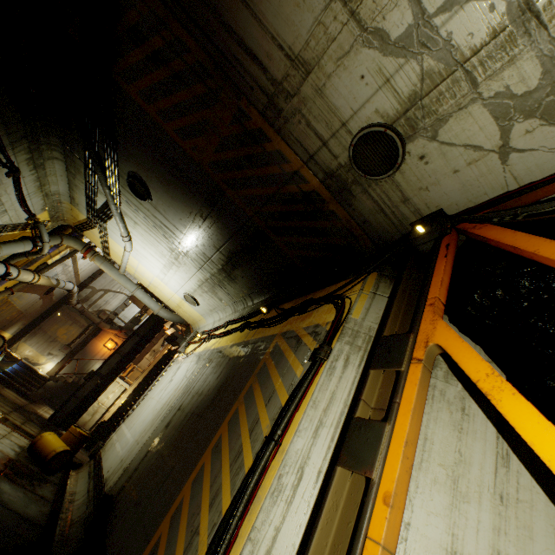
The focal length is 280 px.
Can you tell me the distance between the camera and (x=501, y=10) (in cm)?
274

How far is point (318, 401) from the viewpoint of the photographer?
11.7ft

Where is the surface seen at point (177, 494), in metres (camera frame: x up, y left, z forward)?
(-3.42, 1.58, 4.37)

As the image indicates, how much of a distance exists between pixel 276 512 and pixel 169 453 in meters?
3.85

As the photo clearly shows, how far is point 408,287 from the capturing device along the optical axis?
13.3ft

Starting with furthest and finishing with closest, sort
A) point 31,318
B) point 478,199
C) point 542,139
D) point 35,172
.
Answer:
1. point 31,318
2. point 35,172
3. point 478,199
4. point 542,139

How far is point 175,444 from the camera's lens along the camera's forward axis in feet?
19.3

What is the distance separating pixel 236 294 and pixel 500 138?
26.2 ft

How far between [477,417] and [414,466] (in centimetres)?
98

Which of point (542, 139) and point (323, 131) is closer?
point (542, 139)

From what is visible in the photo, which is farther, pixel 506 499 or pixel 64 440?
pixel 64 440

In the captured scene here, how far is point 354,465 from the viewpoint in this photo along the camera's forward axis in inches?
97.0

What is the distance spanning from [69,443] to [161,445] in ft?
19.9

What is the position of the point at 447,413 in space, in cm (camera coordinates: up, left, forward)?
(-162, -204, 331)

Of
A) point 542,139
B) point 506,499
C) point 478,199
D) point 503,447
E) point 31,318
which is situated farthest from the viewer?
point 31,318

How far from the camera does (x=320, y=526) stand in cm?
233

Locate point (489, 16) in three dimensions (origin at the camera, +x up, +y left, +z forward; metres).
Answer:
(2.64, -2.14, 2.80)

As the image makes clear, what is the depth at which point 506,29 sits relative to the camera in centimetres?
281

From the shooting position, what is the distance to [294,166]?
509 cm

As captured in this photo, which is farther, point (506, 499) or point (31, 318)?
point (31, 318)

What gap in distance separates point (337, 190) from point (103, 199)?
8.73 metres

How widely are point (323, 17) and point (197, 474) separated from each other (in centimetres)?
665

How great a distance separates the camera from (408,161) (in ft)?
13.4
